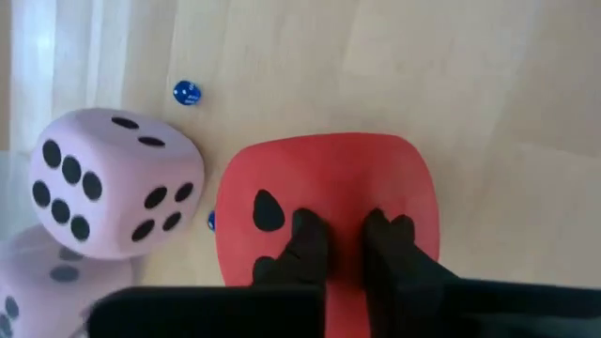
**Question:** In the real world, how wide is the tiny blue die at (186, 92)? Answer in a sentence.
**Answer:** To fit around the tiny blue die at (186, 92), the fingers should spread 2 centimetres.

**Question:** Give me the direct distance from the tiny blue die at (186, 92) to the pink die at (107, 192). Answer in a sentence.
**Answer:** The actual distance between the tiny blue die at (186, 92) and the pink die at (107, 192) is close to 9 centimetres.

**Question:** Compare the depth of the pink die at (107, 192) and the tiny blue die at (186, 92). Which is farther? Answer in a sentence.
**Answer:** In terms of distance to the camera, between the pink die at (107, 192) and the tiny blue die at (186, 92) the larger belongs to the tiny blue die.

